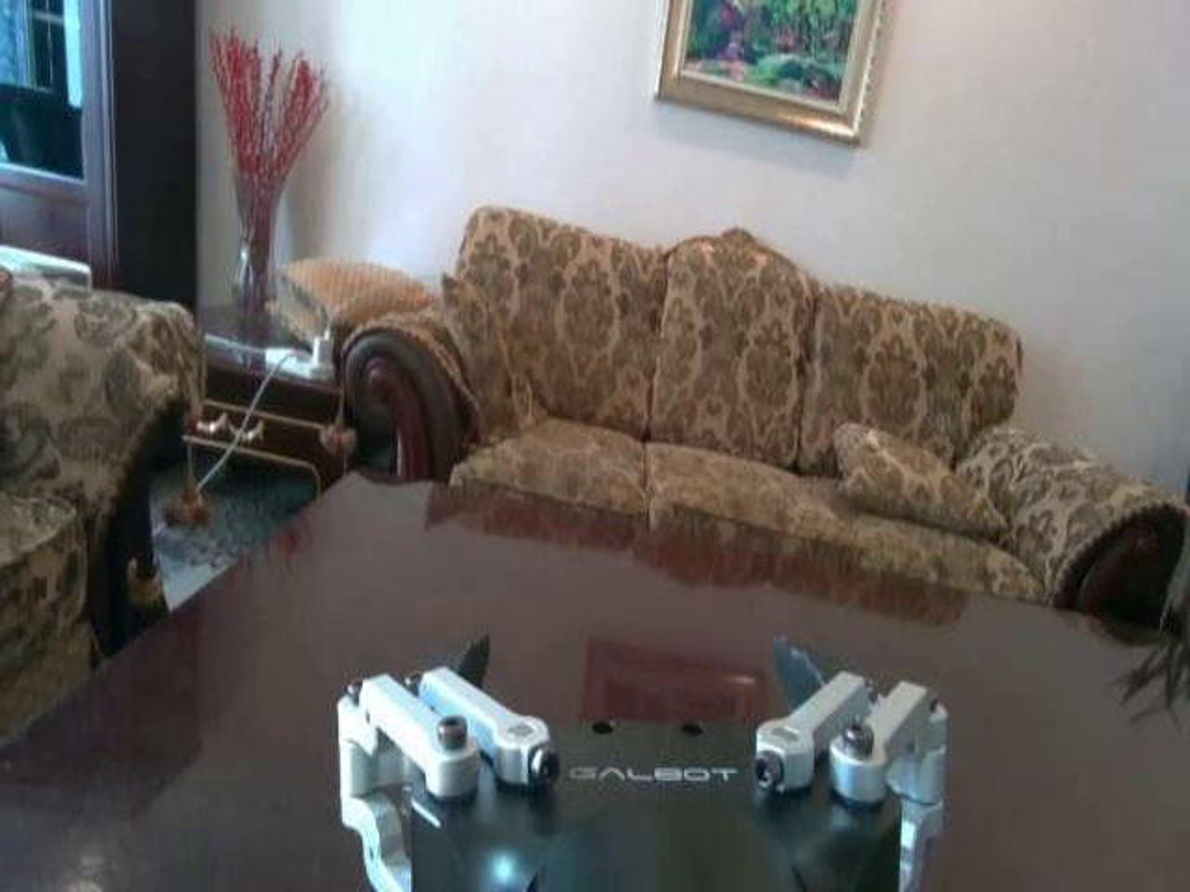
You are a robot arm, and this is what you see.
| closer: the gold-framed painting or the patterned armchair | The patterned armchair |
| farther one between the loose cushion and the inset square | The loose cushion |
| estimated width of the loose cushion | 0.2 metres |
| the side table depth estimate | 1.7 metres |
